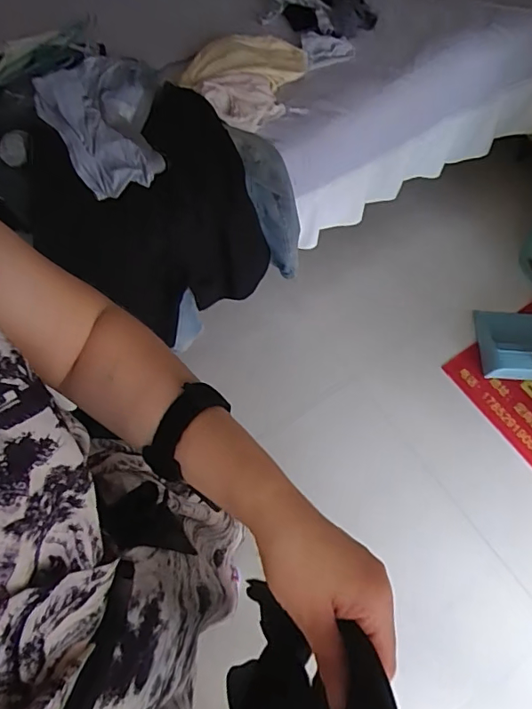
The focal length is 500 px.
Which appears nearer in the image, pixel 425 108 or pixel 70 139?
pixel 70 139

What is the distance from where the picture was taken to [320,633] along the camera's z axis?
11.88 inches

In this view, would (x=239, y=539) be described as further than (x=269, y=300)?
No

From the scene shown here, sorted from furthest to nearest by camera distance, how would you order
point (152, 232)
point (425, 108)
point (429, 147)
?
point (429, 147) > point (425, 108) > point (152, 232)

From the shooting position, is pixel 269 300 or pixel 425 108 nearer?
pixel 425 108

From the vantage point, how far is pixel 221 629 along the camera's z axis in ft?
3.296

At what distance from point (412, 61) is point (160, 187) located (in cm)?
69.9

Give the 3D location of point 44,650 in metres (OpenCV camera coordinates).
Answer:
(-0.126, 0.168, 0.281)

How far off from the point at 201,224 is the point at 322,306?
677 mm

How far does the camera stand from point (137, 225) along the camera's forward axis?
1.045m

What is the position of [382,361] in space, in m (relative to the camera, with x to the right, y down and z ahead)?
(0.371, 0.021, 1.572)

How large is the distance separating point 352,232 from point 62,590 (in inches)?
61.56

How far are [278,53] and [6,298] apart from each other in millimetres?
1003

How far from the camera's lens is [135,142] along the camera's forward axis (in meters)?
0.984

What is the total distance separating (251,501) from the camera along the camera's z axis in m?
0.318

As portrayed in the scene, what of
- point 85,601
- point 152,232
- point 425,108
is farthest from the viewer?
point 425,108

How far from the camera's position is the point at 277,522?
0.311 meters

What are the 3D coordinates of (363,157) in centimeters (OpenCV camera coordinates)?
(24.4, -49.3, 124.0)

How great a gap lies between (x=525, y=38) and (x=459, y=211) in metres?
0.486

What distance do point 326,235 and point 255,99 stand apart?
2.335ft

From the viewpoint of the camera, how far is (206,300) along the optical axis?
4.176 feet

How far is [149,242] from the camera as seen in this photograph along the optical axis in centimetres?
106.7

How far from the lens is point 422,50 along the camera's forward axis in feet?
3.937
